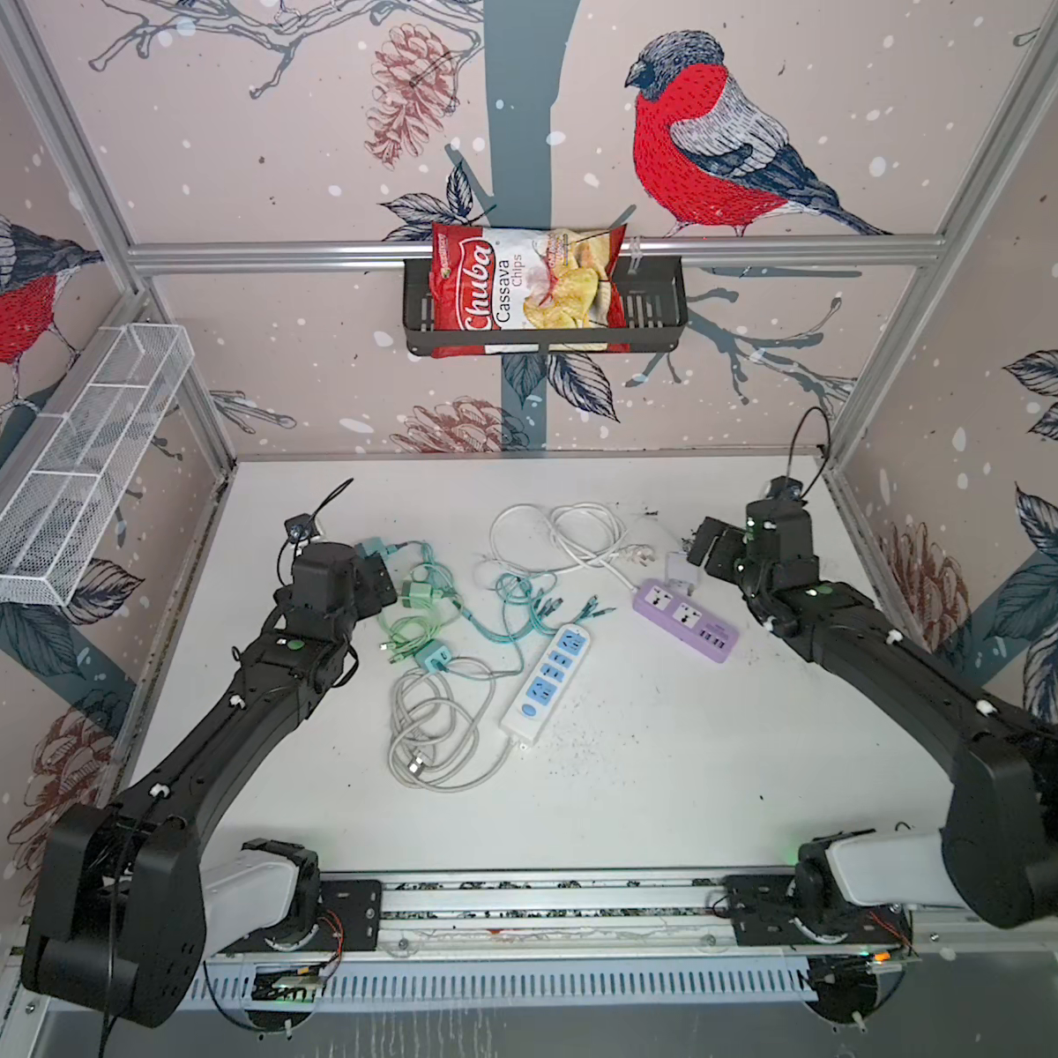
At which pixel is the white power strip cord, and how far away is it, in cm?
(575, 535), 111.1 cm
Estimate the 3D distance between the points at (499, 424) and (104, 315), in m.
0.67
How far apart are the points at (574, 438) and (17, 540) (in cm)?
91.3
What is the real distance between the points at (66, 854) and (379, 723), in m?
0.51
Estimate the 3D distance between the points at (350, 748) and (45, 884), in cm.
48.3
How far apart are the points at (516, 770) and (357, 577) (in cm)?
35.9
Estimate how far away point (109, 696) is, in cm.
92.6
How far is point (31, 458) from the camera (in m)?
0.73
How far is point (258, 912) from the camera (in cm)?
58.9
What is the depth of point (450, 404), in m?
1.22
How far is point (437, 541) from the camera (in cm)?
110.4
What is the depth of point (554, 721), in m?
0.90
